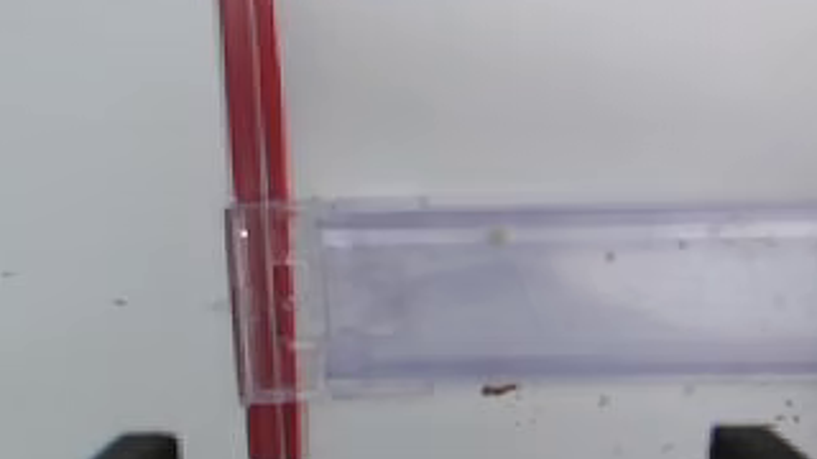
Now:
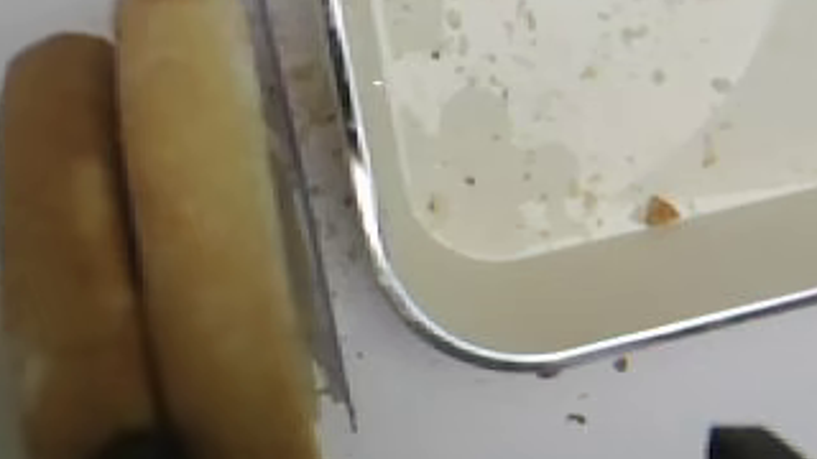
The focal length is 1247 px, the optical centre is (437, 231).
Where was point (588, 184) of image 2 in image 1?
out of view
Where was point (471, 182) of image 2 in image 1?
out of view
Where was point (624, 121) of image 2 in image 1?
out of view
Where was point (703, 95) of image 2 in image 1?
out of view
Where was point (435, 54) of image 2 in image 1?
out of view
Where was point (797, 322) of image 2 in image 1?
out of view
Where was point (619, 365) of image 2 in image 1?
out of view
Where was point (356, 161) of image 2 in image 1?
out of view
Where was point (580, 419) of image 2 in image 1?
out of view
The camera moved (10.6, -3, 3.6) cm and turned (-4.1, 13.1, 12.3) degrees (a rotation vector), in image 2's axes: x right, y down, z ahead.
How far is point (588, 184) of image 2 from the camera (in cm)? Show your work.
Same point in image 1: out of view, so can't triangulate
Depth by eye ≈ 22.5 cm
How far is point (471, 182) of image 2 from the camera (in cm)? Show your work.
Same point in image 1: out of view, so can't triangulate
Depth by eye ≈ 21.9 cm
